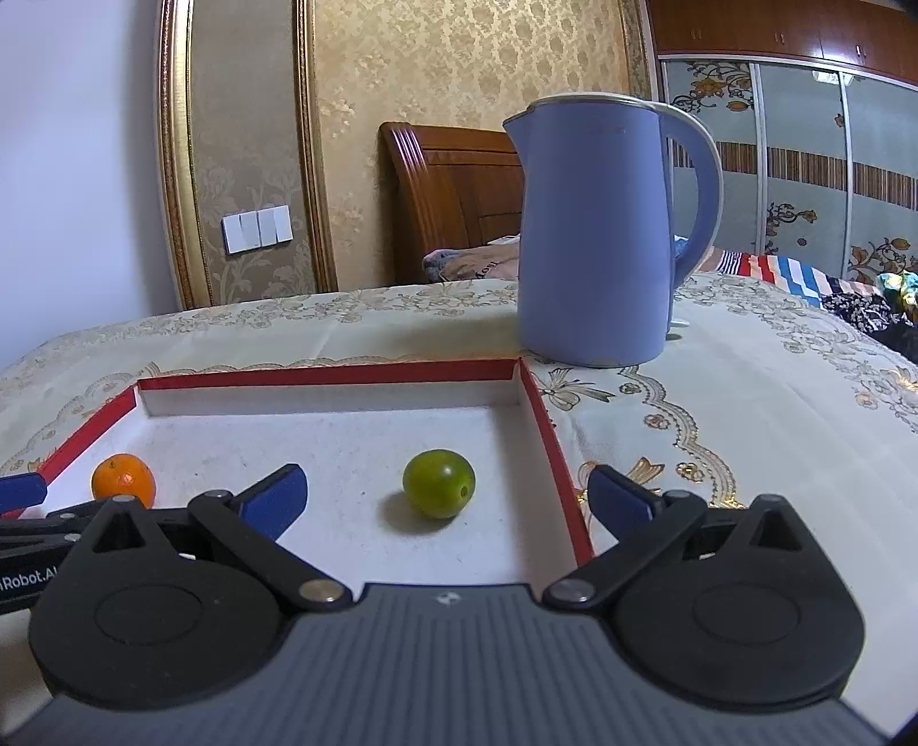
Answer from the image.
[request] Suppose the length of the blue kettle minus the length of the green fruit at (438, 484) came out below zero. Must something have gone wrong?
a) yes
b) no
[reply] a
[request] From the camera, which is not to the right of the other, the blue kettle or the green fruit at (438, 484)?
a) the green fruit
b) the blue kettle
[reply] a
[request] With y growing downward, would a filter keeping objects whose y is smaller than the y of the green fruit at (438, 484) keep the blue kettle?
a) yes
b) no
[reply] a
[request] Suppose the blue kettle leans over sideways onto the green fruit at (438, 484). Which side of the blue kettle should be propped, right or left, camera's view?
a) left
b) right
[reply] a
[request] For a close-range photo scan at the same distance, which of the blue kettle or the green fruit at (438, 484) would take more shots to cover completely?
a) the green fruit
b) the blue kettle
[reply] b
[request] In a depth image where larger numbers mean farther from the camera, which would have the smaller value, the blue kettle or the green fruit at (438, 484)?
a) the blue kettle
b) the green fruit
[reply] b
